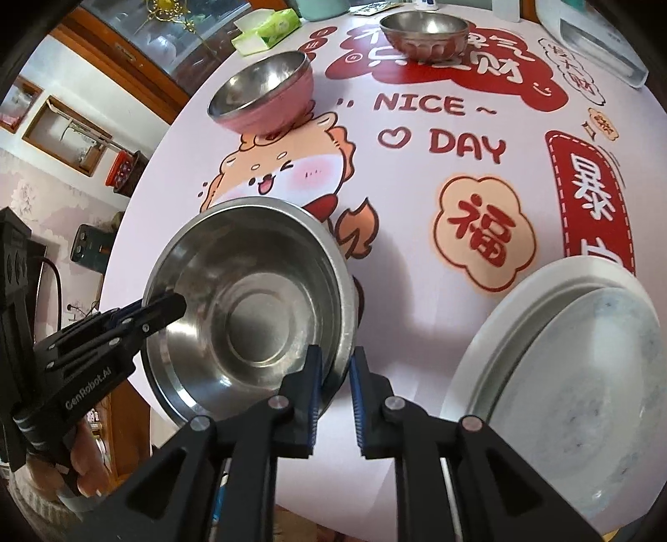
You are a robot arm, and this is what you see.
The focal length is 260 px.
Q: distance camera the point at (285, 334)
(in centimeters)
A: 17.3
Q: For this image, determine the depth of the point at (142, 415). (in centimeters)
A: 108.9
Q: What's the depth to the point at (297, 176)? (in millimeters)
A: 219
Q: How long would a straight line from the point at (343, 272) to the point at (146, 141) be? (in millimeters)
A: 1722
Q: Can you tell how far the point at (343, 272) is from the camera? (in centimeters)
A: 12.6
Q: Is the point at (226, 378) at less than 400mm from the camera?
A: yes
